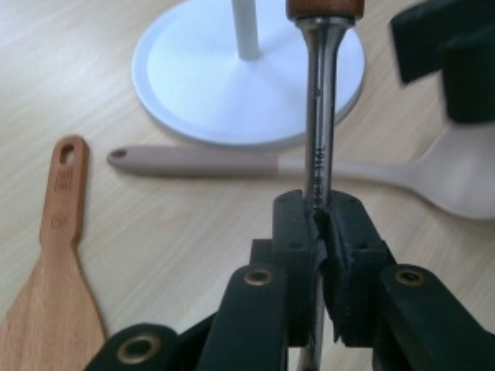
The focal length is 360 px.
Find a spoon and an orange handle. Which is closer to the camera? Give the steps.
Spoon: at (476, 173), depth: about 27.3 cm
Orange handle: at (60, 230), depth: about 24.1 cm
Depths: 24.1 < 27.3
Closer to the camera: orange handle
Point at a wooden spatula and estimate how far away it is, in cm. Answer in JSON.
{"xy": [48, 340], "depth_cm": 20.8}
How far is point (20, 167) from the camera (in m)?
0.28
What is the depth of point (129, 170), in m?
0.27
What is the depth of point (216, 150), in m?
0.26
